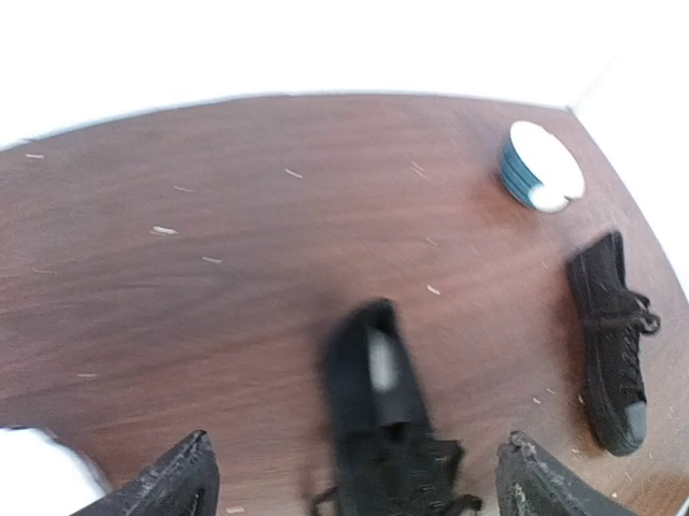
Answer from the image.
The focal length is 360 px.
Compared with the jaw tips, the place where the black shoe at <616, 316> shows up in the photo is higher.
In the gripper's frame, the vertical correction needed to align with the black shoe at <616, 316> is 8.4 cm down.
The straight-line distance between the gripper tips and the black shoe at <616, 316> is 34.4 cm.
